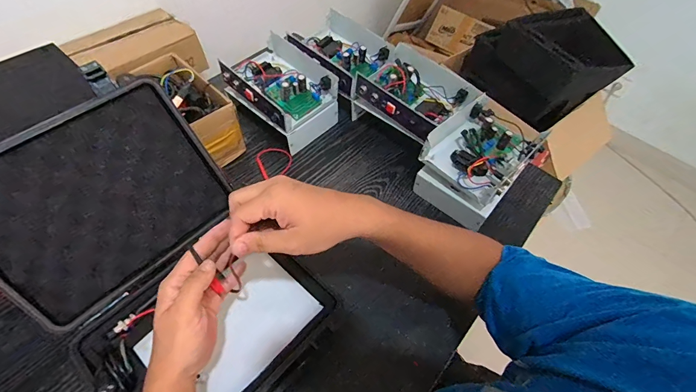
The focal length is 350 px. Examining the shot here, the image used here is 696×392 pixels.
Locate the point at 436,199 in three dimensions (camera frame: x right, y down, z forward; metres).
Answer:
(0.168, 0.007, 0.671)

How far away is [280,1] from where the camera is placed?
1505mm

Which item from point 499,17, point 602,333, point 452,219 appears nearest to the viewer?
point 602,333

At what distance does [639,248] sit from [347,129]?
157.7 centimetres

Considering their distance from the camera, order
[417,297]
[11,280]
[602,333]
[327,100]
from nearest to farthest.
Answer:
[602,333], [11,280], [417,297], [327,100]

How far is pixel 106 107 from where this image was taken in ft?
1.492

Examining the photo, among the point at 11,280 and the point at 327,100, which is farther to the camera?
the point at 327,100

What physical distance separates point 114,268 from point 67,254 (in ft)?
0.178

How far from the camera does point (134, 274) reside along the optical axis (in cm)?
48.5

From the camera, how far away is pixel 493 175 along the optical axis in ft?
2.041

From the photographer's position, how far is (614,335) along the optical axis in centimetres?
28.4

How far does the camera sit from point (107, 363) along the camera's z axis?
0.412 metres

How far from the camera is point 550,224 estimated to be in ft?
5.466

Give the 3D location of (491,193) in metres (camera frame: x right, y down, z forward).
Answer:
(0.234, -0.004, 0.576)

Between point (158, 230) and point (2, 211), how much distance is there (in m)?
0.163

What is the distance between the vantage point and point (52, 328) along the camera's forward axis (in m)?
0.430

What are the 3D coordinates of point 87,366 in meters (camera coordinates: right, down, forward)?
(-0.313, 0.204, 0.425)

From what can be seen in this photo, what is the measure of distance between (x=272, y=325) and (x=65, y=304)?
25.5 centimetres

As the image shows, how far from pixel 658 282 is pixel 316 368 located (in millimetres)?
1828

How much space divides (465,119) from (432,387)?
1.663 ft

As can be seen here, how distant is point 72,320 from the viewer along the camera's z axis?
44.2 centimetres

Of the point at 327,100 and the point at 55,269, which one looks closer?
the point at 55,269
